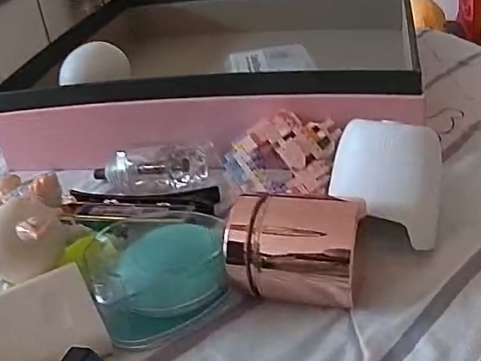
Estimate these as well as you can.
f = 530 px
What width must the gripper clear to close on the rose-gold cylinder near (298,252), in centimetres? Looks like 5.2 cm.
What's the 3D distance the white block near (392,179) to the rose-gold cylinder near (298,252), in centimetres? 5.6 cm
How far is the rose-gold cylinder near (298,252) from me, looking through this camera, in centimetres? Roughly 20.5 cm from the viewpoint.
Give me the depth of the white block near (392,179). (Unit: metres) Roughly 0.227 m from the viewpoint.
